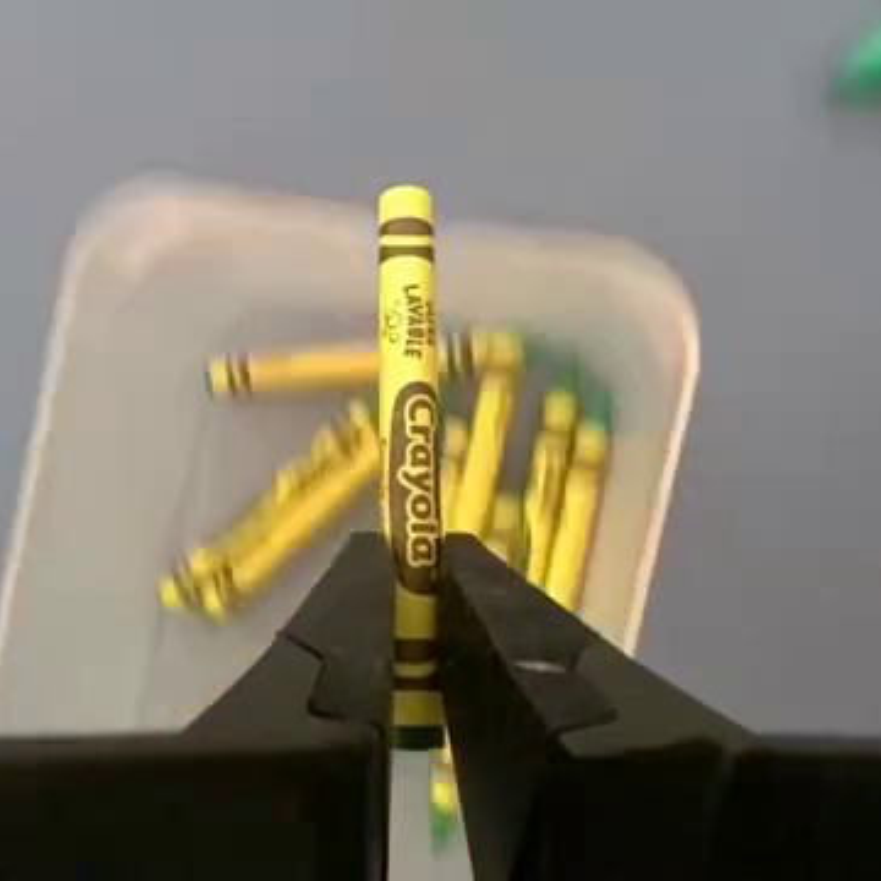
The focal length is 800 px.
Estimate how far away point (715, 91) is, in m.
0.196
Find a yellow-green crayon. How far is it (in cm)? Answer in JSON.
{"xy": [591, 436], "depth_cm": 19.6}
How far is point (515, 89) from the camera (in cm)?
20.9
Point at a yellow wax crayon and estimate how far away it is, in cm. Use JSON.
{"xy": [221, 573], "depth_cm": 21.7}
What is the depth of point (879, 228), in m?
0.186
